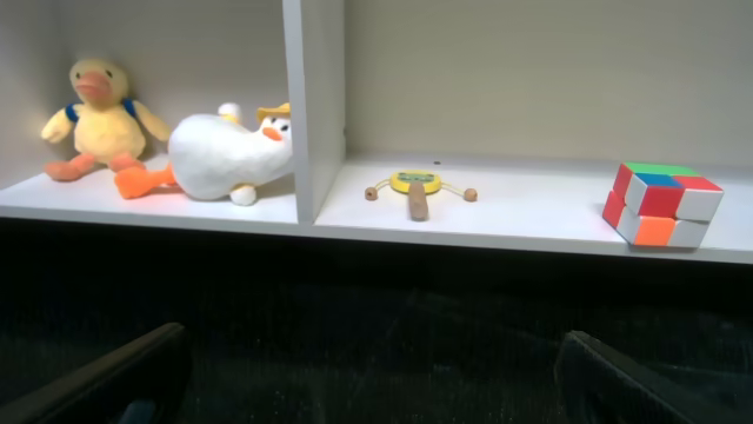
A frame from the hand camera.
Input: After going 70 cm forward, am I still short of the yellow duck plush located at 101,118?
Output: No.
Input: How far away along the pointing direction is the white goose plush located at 224,156 from the gripper fingertips?
Output: 23.2 cm.
Input: How far in front of the end effector tip, along its axis, is the colour cube?
Output: 17.6 cm.
Input: Say whether the arm needs to shift left or right to align with the yellow duck plush located at 101,118.
Output: Left.
Input: Relative to where the hand is now, is the colour cube left or right?
Output: Right.
Input: whats the distance to the small yellow rattle from the gripper fingers
Output: 27.1 cm.
